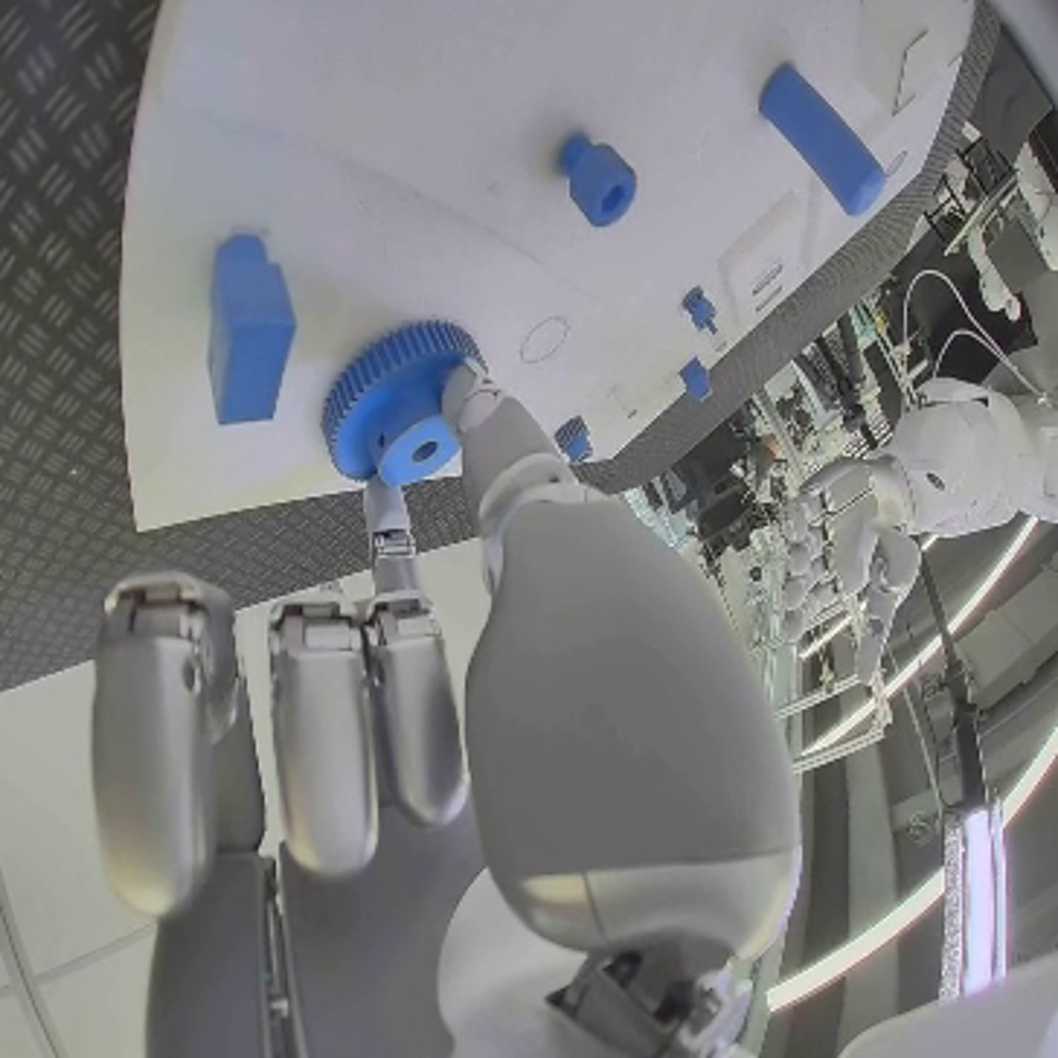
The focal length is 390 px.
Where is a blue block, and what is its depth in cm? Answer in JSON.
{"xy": [248, 324], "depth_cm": 5.6}
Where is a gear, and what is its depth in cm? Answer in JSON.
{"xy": [399, 399], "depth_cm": 11.8}
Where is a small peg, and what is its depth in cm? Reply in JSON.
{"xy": [594, 178], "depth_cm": 6.6}
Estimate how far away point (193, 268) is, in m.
0.060
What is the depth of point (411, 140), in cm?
6.1
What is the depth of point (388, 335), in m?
0.110
